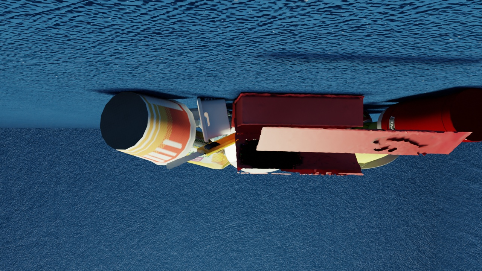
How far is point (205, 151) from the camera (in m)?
0.608
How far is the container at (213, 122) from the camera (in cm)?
67.0
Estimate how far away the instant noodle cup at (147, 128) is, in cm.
59.4
